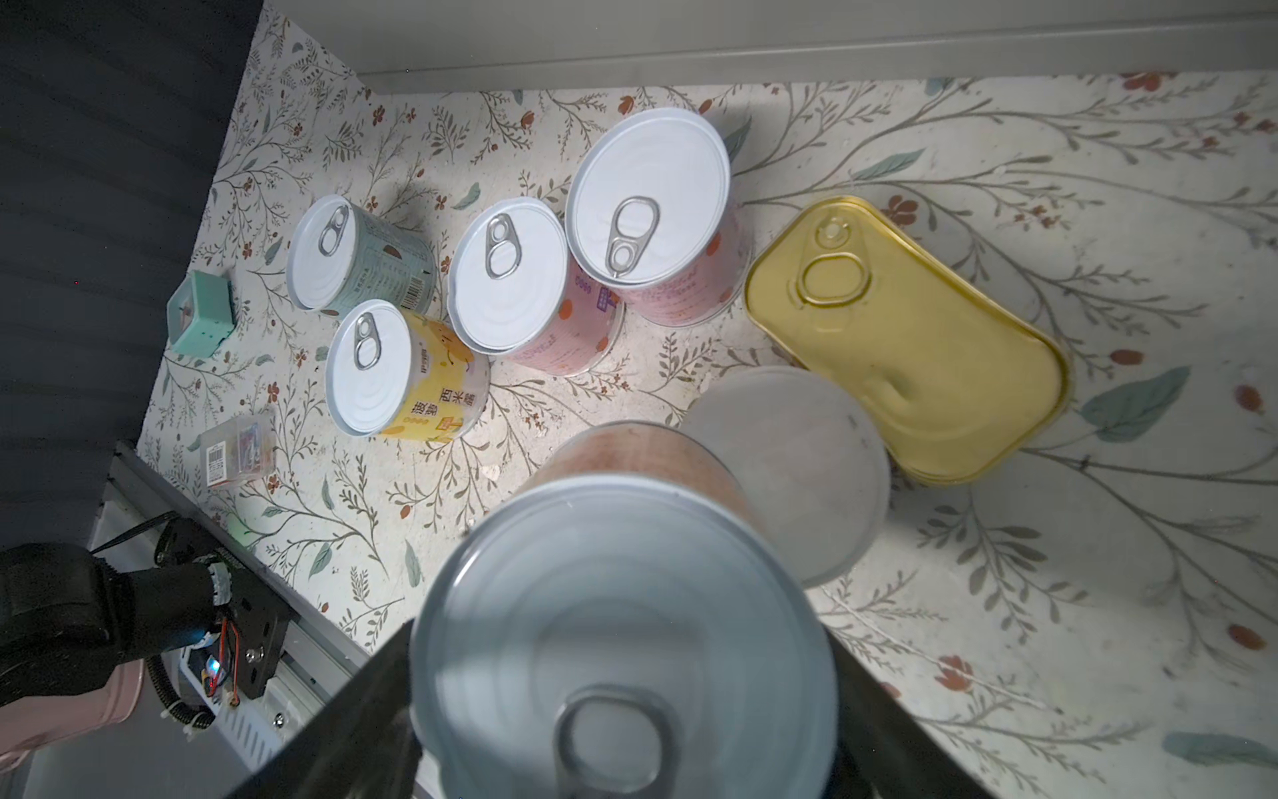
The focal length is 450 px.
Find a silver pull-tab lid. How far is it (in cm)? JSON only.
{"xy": [628, 248], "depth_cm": 19.1}
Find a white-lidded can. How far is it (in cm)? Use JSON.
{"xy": [530, 311], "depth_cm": 21.1}
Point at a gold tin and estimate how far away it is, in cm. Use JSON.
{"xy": [960, 381], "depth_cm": 14.3}
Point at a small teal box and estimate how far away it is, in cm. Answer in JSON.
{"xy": [202, 323], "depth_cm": 43.1}
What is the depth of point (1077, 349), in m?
0.168
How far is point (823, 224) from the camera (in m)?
0.168
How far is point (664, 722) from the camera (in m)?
0.075
